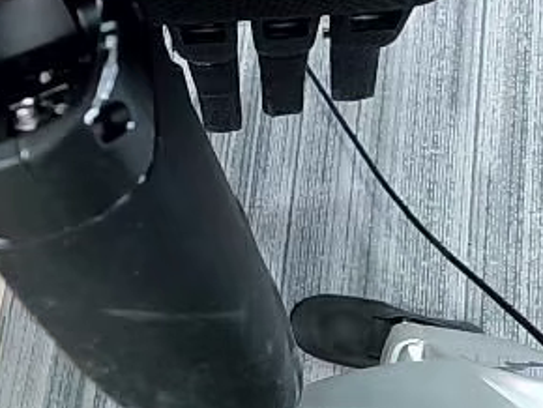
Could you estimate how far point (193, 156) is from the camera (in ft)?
0.240

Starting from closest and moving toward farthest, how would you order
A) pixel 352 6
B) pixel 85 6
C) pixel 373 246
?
pixel 85 6 < pixel 352 6 < pixel 373 246

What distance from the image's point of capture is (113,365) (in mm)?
88

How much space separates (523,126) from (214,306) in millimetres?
562

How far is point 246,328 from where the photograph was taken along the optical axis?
0.307 ft

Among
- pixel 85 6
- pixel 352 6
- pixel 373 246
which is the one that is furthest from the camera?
pixel 373 246

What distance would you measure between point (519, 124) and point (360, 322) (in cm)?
25.0

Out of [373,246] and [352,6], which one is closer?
[352,6]

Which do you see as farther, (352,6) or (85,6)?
(352,6)

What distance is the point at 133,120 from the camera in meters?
0.062

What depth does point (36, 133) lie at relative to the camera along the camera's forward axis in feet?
0.188

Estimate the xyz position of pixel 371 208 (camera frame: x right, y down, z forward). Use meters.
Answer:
(0.099, 0.004, 0.581)

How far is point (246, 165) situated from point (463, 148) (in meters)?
0.218

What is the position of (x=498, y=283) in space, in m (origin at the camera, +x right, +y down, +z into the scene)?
(0.210, 0.073, 0.560)

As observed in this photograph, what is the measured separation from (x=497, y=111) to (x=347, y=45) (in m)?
0.507

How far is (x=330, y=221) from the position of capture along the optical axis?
0.585 meters

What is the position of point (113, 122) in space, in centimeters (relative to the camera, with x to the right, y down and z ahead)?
(-1.7, -0.9, 6.0)

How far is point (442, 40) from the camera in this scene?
23.40 inches

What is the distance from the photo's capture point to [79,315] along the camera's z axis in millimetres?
77

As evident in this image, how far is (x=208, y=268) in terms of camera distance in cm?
8.1

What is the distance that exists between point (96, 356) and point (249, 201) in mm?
517

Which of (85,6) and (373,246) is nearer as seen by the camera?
(85,6)
